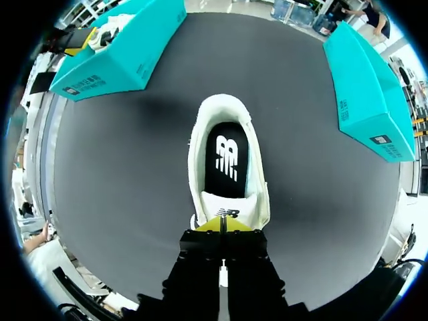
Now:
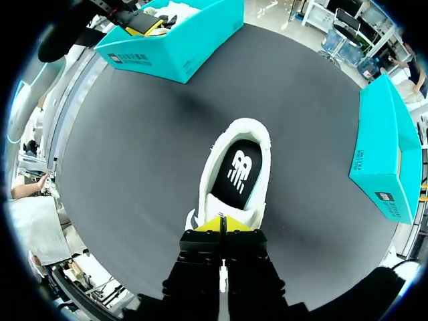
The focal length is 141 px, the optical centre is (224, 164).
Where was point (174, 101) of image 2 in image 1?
[138, 110]
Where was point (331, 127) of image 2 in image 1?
[305, 85]
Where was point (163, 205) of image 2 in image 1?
[162, 219]
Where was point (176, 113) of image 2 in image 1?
[143, 121]
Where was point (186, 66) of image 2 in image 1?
[139, 71]
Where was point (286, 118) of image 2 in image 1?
[257, 89]
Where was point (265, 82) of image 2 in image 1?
[225, 61]
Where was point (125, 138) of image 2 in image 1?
[103, 165]
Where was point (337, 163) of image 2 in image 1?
[323, 119]
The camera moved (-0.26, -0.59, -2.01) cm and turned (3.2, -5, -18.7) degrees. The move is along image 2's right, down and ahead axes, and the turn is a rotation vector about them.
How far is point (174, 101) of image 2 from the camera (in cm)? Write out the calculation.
Same point in image 1: (138, 110)
Lens distortion: too large to triangulate
Depth by eye ~ 26.7 cm
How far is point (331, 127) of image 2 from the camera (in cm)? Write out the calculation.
Same point in image 1: (305, 85)
Lens distortion: too large to triangulate
Depth by eye ~ 24.1 cm
